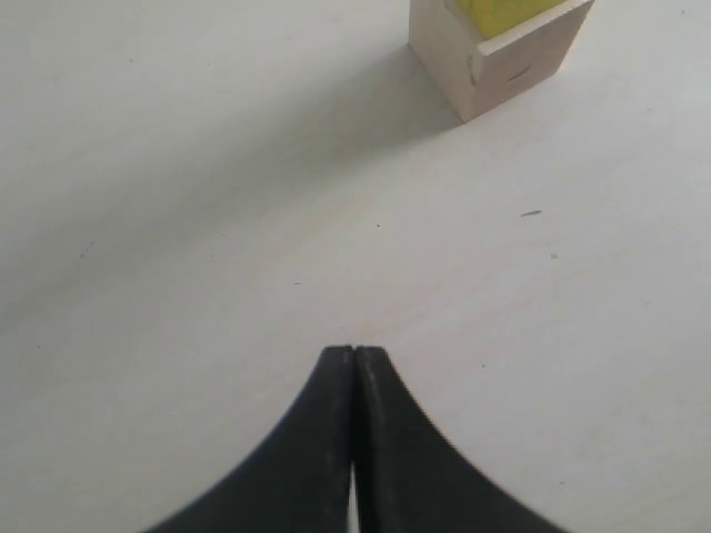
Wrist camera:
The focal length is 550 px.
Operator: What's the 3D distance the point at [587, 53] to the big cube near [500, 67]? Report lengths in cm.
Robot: 10.4cm
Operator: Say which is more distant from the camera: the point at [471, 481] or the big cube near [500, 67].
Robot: the big cube near [500, 67]
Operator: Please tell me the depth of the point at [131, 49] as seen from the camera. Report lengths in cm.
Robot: 42.4cm
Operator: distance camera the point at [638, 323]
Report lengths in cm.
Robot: 34.5cm
